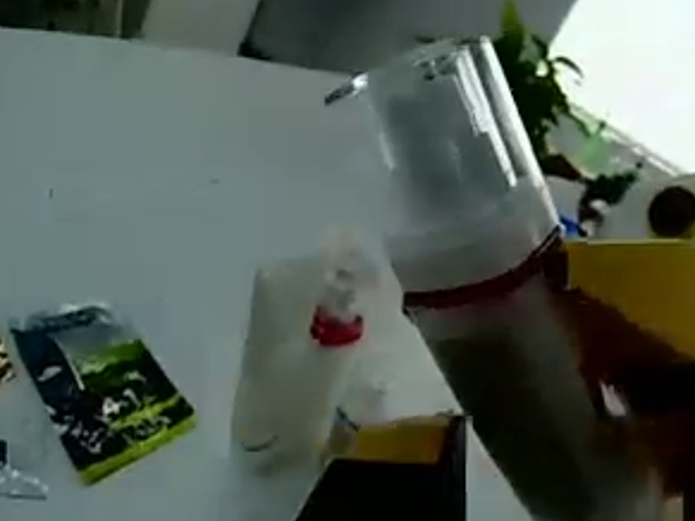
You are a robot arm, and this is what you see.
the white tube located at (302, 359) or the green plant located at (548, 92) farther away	The green plant.
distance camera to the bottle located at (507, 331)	9cm.
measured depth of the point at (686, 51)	177cm.
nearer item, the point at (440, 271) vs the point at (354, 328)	The point at (440, 271).
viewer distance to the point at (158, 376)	40cm.
